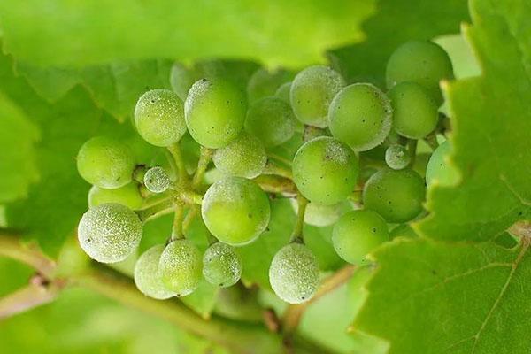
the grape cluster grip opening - 4.2 cm
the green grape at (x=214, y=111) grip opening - 1.0 cm
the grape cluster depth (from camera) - 22.5 cm
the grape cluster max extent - 6.4 cm
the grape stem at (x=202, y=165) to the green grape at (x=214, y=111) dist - 1.2 cm
